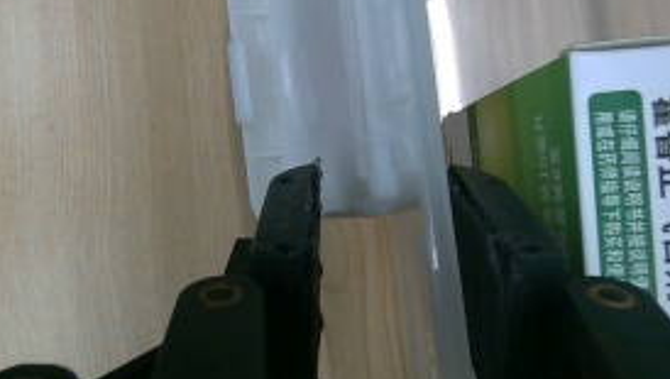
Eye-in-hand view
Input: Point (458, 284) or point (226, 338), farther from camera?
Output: point (458, 284)
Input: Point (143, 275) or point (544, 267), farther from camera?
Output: point (143, 275)
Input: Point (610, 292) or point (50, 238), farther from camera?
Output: point (50, 238)
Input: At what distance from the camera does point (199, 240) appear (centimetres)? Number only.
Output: 18.1
